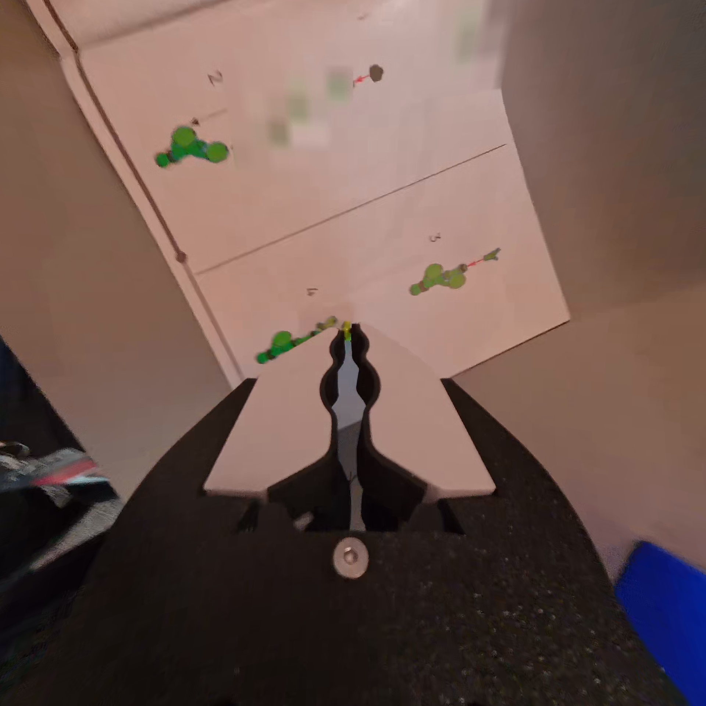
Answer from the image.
- the surface at (x=18, y=594) distance from the surface at (x=231, y=331): 24.7 cm
- camera depth of the surface at (x=240, y=619): 4.3 cm
- the surface at (x=240, y=619) / the surface at (x=411, y=413) distance: 5.5 cm
- farther from viewpoint the surface at (x=18, y=594) vs the surface at (x=247, y=247): The surface at (x=18, y=594)
- sensor-to-surface at (x=380, y=20) distance: 13.3 cm
- the surface at (x=247, y=247) to the surface at (x=380, y=20) dist: 11.7 cm
- the surface at (x=411, y=413) camera depth: 8.2 cm
- sensor-to-surface at (x=683, y=537) distance: 18.6 cm
